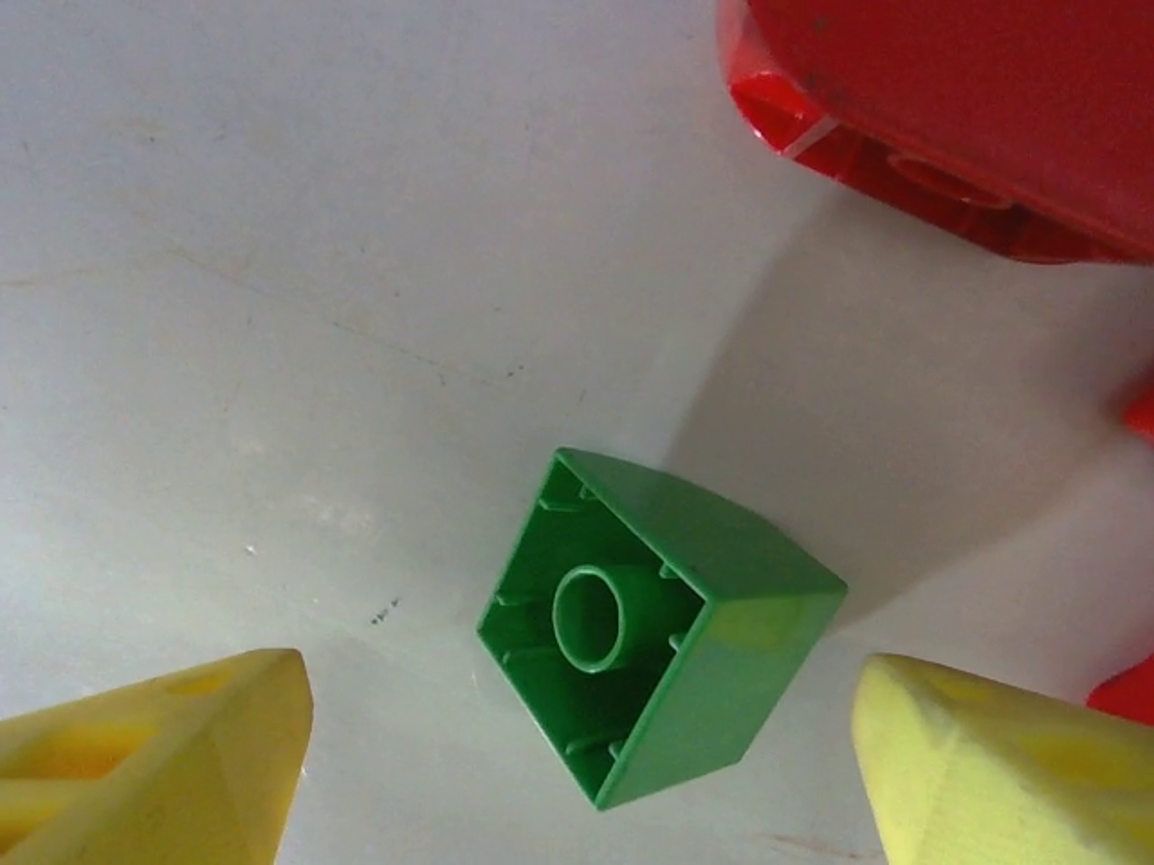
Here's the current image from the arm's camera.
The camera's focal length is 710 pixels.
Which side of the upturned green lego near (659,622), left or right from the camera's view, is nearer to the red lego near (938,109) for a hand to reach in?
right
Is pulling the red lego near (938,109) to the right in the photo a way to move it away from the upturned green lego near (659,622)?
yes
If this photo were rotated 180 degrees, which would then sit nearer the bottom edge, the upturned green lego near (659,622) or the red lego near (938,109)?
the red lego
Suppose one were moved onto the camera's line of sight to the other, both keeping their distances. Which of the upturned green lego near (659,622) or the red lego near (938,109) would be blocked?
the upturned green lego
